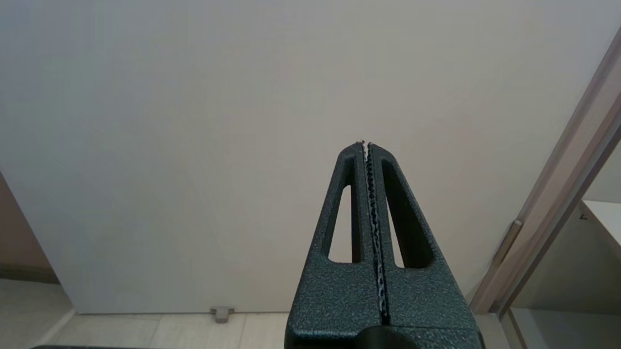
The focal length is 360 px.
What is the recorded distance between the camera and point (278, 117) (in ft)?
1.786

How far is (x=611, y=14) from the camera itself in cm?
45.1

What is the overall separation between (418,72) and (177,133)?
37.2 centimetres

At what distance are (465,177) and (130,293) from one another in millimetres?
734

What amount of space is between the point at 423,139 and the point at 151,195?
472 mm

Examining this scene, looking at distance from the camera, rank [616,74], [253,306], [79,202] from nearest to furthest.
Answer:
[616,74]
[79,202]
[253,306]

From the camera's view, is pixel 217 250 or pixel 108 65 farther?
pixel 217 250

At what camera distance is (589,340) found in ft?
2.641

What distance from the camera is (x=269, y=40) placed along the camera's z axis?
0.474 metres

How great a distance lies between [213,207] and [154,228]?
124mm

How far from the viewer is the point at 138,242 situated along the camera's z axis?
27.57 inches

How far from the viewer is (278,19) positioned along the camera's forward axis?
46.0 centimetres

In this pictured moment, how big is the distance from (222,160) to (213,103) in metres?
0.101

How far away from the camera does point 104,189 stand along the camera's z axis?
0.620 meters

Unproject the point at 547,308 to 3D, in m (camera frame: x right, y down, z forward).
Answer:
(0.590, 0.336, 0.854)

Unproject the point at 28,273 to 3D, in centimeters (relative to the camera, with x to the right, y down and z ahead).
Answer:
(-67.7, 23.7, 88.6)

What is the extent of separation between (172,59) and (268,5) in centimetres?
15.0

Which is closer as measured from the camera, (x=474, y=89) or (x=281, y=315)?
(x=474, y=89)

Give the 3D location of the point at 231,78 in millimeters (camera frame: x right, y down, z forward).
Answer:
(-111, -134, 508)

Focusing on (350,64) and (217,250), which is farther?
(217,250)

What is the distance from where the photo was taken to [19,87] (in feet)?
1.680

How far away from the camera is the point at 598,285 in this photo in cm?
78.4

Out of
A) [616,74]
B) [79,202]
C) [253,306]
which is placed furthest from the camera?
[253,306]
